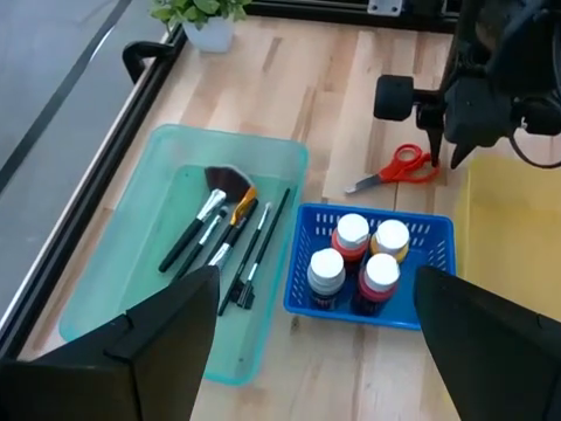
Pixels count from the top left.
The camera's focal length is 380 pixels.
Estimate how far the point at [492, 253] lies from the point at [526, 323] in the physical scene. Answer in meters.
0.39m.
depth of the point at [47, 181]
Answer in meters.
1.61m.
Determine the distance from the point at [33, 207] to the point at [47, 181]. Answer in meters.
0.13m.
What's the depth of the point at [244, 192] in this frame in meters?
0.46m.
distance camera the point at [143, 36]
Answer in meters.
2.04m.
